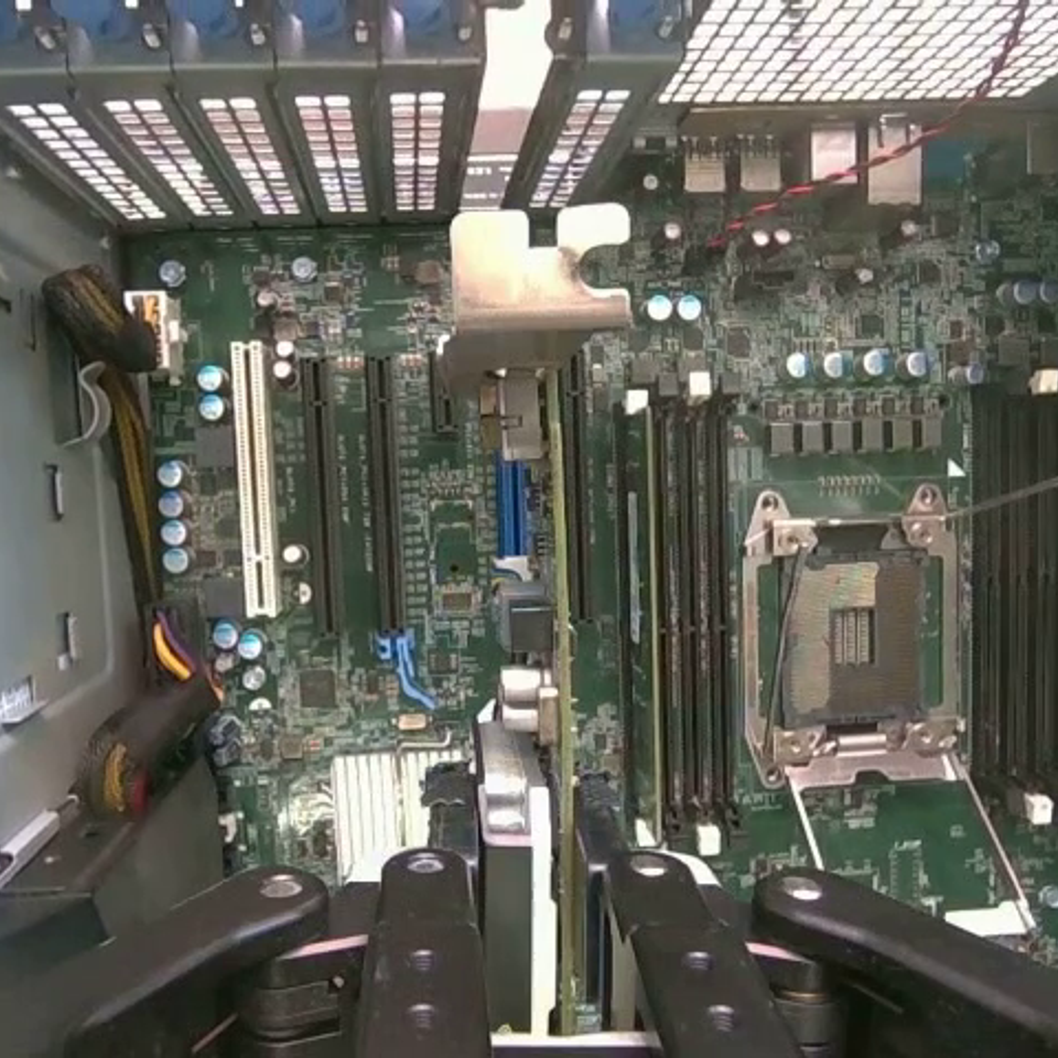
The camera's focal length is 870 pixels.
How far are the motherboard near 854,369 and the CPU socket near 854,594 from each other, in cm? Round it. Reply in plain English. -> The real-world distance between the motherboard near 854,369 and the CPU socket near 854,594 is approximately 8 cm.
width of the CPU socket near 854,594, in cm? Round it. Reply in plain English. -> A gripper closing on the CPU socket near 854,594 needs an opening of about 8 cm.
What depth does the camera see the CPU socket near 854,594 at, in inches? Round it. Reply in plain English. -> The camera is separated from the CPU socket near 854,594 by 12 in.
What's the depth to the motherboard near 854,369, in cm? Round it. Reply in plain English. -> In camera coordinates, the motherboard near 854,369 has a depth of 29 cm.
